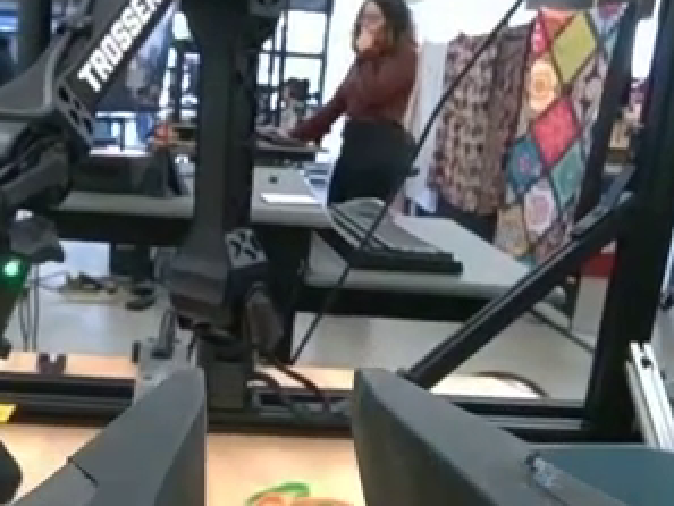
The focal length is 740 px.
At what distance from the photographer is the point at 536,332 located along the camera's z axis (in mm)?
3683

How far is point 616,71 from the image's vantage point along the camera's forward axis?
315.9cm

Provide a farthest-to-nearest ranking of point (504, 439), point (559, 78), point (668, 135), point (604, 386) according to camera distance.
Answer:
1. point (559, 78)
2. point (604, 386)
3. point (668, 135)
4. point (504, 439)

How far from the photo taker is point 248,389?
2.184 ft

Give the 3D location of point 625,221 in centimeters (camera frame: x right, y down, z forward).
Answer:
(24.4, -2.6, 68.4)

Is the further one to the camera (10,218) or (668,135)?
(668,135)

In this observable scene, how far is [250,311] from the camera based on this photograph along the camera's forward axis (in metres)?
0.63

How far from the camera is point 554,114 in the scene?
357.3cm

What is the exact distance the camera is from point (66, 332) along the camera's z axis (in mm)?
2803

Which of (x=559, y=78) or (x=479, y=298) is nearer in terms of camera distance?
(x=479, y=298)

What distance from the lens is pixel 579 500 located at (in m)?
0.07

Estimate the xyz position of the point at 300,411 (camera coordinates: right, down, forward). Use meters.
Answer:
(-0.034, 0.144, 0.667)

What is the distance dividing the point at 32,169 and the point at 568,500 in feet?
1.30

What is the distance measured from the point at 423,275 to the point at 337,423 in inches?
15.93

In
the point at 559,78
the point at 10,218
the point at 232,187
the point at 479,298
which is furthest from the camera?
the point at 559,78

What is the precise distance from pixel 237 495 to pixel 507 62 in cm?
386.1

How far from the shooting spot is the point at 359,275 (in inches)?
40.10

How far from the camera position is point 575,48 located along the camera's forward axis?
348.0cm

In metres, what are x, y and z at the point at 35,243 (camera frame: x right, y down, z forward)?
(-0.183, -0.006, 0.426)

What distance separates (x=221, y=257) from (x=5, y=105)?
0.23m

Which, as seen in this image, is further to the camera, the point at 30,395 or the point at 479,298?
the point at 479,298

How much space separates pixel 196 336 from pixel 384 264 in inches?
17.83

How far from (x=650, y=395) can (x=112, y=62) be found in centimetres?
52.8
